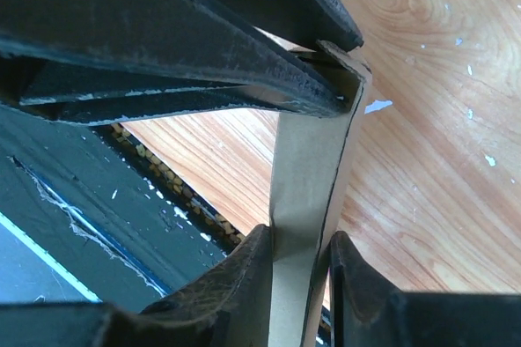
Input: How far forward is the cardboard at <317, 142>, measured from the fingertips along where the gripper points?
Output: 0.4 in
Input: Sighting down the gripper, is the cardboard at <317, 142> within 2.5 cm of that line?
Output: no
